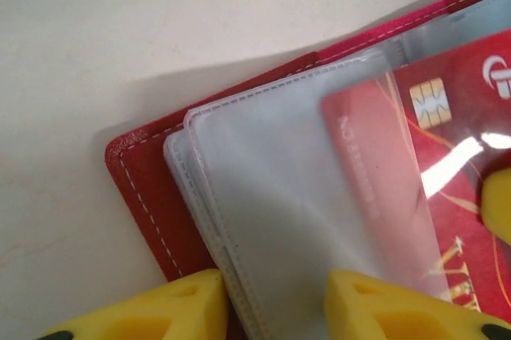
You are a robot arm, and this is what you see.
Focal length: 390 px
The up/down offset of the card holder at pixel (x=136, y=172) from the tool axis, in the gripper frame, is 1.1 in up.
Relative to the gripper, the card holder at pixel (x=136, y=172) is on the left.
